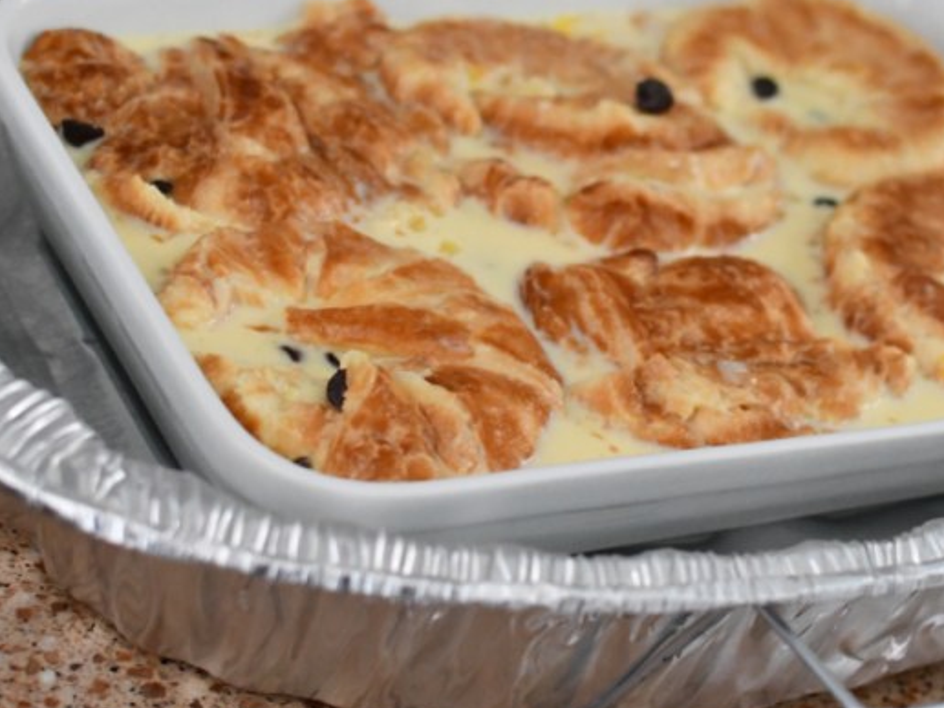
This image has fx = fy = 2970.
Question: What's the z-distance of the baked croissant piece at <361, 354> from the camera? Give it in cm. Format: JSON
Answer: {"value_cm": 64.6}

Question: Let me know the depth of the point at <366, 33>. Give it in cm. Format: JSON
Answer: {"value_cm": 75.5}

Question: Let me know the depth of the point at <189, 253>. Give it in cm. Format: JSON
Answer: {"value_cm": 66.2}

